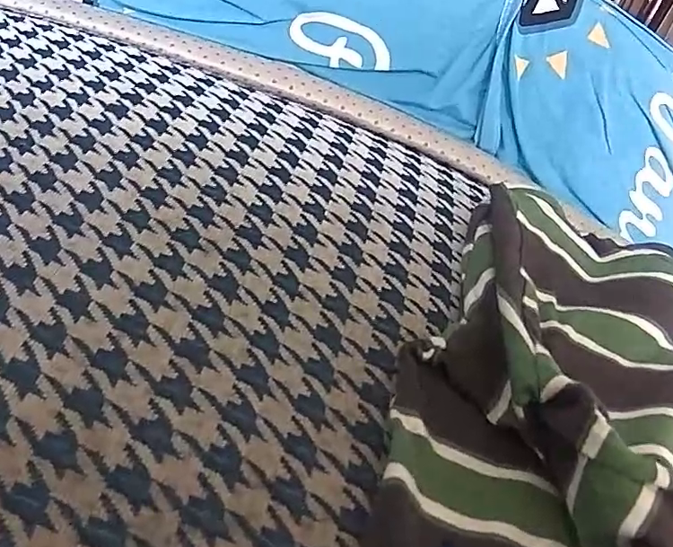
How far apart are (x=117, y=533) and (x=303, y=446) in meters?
0.08

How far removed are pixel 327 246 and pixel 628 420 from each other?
0.558 ft

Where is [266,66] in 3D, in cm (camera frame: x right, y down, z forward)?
(-4.7, -15.4, 47.9)

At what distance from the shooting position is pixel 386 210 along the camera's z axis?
1.271 feet

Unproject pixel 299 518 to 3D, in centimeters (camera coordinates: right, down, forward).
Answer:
(-1.1, 7.8, 20.5)

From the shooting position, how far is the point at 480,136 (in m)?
0.51

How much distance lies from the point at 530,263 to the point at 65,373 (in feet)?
0.83

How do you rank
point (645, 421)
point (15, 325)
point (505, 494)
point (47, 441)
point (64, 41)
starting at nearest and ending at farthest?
point (47, 441)
point (15, 325)
point (505, 494)
point (645, 421)
point (64, 41)

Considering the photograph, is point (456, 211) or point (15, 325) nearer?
point (15, 325)

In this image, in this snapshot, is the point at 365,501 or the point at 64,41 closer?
the point at 365,501

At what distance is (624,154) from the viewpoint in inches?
20.35

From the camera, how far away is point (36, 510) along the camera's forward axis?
166 mm

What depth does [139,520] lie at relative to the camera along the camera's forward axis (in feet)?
0.59

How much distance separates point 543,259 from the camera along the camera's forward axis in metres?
0.37

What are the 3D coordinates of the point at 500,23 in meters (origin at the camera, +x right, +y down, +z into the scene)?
(0.131, -0.195, 0.486)

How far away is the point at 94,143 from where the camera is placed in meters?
0.33

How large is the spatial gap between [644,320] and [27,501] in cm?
32.8

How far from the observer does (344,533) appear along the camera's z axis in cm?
20.8

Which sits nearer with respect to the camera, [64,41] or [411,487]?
[411,487]

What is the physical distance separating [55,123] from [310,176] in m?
0.14

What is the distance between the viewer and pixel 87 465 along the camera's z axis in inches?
7.31

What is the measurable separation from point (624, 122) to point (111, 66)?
392mm

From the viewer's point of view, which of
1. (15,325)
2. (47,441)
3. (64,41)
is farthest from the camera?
(64,41)
